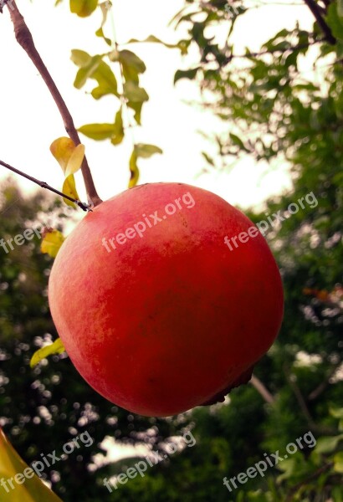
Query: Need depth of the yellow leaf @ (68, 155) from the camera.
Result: About 13.5 inches.
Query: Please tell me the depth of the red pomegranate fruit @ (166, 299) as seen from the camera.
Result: About 11.9 inches.
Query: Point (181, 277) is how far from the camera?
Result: About 11.9 inches.
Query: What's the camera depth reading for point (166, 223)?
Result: About 12.3 inches.
